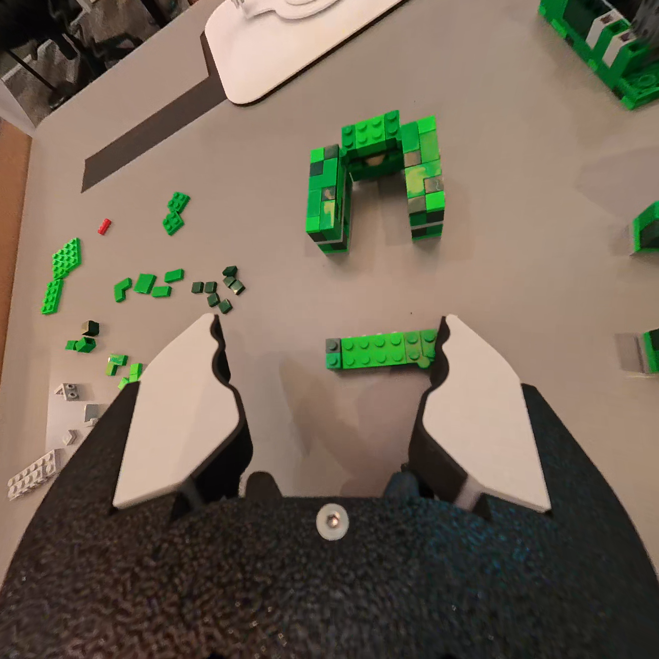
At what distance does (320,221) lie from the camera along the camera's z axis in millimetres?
145

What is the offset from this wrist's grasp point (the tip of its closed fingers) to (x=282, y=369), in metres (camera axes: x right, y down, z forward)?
(-0.028, 0.033, 0.022)

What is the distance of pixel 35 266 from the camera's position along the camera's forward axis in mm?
284

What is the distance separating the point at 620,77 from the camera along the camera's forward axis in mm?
140

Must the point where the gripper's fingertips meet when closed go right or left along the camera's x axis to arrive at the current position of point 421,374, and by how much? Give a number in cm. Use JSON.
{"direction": "right", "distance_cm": 4.6}

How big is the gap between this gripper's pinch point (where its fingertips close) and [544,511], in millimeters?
108

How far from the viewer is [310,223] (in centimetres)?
14.7

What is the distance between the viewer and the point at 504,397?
80 mm

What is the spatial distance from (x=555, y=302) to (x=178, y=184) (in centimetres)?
28.8

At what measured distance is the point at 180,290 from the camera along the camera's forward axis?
0.690ft

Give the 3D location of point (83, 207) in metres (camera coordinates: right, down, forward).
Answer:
(-0.252, -0.125, 0.284)

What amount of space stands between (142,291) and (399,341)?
203 mm

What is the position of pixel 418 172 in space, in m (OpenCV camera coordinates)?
(0.043, -0.075, 0.132)

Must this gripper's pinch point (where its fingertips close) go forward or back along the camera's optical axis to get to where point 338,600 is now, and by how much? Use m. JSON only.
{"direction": "back", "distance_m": 0.103}

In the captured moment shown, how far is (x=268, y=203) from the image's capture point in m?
0.204

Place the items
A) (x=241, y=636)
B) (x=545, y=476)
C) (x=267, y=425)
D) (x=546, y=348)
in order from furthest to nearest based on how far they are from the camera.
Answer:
(x=267, y=425)
(x=546, y=348)
(x=545, y=476)
(x=241, y=636)

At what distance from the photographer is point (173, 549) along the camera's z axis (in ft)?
0.151

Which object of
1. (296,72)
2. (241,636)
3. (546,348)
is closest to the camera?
(241,636)

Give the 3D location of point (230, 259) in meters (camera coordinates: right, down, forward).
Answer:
(-0.073, -0.051, 0.202)

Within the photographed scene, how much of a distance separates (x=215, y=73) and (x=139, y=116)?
9.8 cm

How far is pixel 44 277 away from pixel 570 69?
0.446m

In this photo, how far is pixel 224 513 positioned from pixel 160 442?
1.11 inches

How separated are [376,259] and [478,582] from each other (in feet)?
0.482

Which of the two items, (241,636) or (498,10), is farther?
(498,10)

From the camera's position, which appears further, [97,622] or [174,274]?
[174,274]

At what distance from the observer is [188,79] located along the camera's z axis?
11.17 inches

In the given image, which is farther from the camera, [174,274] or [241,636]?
[174,274]
